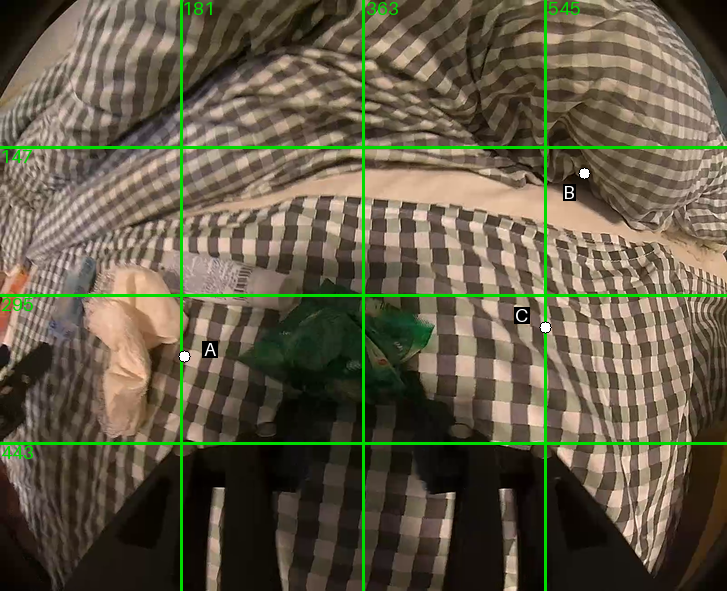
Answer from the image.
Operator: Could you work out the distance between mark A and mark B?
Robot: 329 millimetres.
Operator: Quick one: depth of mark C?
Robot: 134 millimetres.
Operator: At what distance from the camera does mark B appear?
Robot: 166 millimetres.
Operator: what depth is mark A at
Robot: 139 millimetres.
